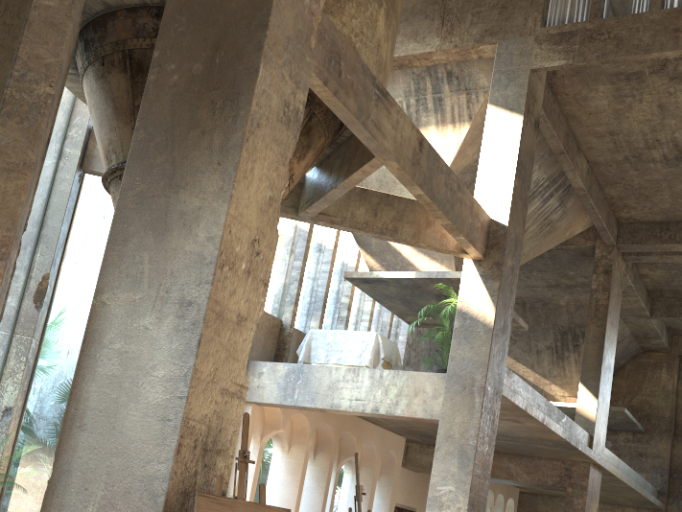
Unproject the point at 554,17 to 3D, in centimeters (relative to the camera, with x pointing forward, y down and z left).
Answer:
(1382, -371, -336)

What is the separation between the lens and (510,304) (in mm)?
12625

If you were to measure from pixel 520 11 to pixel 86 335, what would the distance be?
10038mm

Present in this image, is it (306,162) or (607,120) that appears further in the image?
(607,120)

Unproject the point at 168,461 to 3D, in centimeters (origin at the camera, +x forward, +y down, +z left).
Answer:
(529, 132, 111)

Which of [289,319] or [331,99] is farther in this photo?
[289,319]

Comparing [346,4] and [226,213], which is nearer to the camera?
[226,213]

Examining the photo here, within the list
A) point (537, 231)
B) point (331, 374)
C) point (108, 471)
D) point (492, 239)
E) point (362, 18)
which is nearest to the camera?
point (108, 471)

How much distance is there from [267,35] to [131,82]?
11.2ft

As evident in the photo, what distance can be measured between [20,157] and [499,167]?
829cm

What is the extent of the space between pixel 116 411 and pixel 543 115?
10.8 m

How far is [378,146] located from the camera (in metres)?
9.63

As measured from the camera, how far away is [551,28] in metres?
13.4

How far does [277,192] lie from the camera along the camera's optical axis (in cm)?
632

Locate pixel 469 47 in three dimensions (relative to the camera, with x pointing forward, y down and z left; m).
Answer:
(14.09, -3.33, -2.07)

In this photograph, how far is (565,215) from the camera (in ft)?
60.6

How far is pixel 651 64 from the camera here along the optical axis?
1366 centimetres

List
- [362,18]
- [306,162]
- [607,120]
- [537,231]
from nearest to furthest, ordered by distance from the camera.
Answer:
[362,18], [306,162], [607,120], [537,231]

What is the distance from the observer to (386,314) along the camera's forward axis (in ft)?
62.9

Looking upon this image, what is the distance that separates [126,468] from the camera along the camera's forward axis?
17.8ft

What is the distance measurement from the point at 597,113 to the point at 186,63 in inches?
411

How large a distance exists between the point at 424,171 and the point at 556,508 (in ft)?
63.1

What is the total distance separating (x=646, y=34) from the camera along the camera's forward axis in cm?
1258
